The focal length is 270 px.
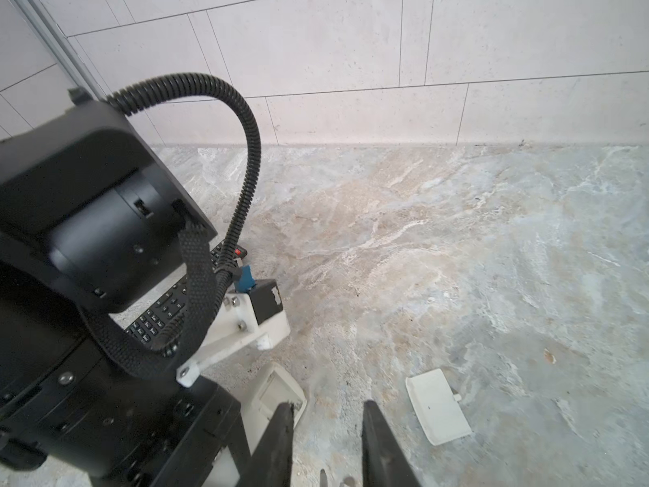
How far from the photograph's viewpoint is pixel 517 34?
0.364 metres

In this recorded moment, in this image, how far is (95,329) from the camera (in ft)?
0.402

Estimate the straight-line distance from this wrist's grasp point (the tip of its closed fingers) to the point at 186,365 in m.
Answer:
0.103

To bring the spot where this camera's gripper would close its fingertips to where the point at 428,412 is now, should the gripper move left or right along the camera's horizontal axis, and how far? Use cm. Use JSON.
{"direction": "right", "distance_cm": 8.8}

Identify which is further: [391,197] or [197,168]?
[197,168]

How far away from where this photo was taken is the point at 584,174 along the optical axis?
358 millimetres

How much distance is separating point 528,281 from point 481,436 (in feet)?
0.501

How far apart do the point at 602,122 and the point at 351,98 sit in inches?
14.13

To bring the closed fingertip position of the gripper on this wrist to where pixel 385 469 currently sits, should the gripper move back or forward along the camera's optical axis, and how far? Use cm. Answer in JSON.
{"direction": "back", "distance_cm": 3.1}

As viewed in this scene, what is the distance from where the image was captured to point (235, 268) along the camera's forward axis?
0.195 m

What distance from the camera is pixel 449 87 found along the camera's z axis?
0.424 m

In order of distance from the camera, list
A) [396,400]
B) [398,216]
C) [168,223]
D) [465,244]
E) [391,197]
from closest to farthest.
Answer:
[168,223], [396,400], [465,244], [398,216], [391,197]

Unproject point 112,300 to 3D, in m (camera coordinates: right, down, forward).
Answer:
(-0.096, 0.024, 0.121)

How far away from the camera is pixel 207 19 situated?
45.8cm

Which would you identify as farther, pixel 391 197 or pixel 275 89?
pixel 275 89

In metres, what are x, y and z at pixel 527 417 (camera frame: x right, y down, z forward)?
(0.159, 0.127, 0.207)

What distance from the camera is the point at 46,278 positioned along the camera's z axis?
0.341 feet

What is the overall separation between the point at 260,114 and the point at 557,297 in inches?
20.89

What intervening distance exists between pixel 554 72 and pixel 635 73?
83mm

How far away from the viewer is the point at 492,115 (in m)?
0.432

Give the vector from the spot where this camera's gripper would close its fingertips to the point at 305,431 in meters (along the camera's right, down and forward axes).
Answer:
(-0.014, 0.094, 0.134)

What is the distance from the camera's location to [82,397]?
114 mm

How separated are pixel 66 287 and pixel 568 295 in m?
0.374

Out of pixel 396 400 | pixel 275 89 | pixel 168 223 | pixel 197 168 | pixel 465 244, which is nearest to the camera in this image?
pixel 168 223

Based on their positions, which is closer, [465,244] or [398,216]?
[465,244]

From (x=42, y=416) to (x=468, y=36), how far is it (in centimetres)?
51.9

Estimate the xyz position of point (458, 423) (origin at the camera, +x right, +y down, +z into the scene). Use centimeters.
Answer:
(10.6, 13.4, 21.0)
